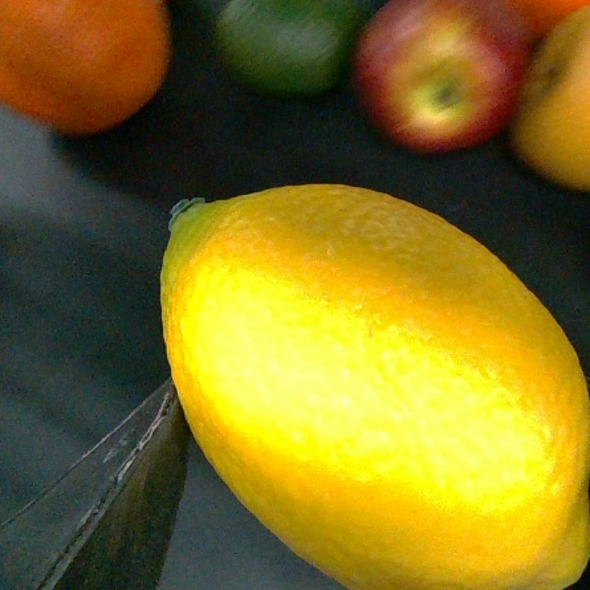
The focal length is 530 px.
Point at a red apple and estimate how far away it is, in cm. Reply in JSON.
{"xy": [440, 56], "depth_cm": 23.2}
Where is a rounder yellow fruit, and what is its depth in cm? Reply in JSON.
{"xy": [383, 394], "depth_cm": 6.6}
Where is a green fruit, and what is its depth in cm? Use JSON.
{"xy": [287, 32], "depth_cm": 26.1}
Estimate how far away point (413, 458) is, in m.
0.065
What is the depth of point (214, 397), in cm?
7.3
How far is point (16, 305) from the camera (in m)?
0.247
